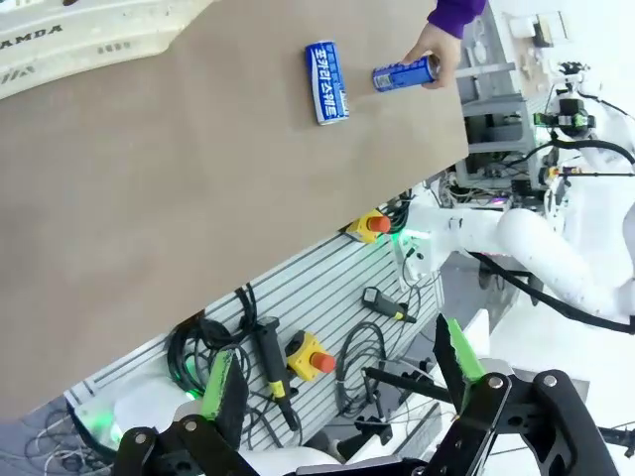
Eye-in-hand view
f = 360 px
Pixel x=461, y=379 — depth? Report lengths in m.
0.107 m
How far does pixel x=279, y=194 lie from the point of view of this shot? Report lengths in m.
0.538 m
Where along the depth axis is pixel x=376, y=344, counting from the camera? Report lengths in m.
0.948 m
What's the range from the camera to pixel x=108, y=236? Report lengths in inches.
14.8 in
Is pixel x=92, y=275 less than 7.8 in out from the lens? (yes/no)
no
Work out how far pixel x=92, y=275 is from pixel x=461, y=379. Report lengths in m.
0.403 m
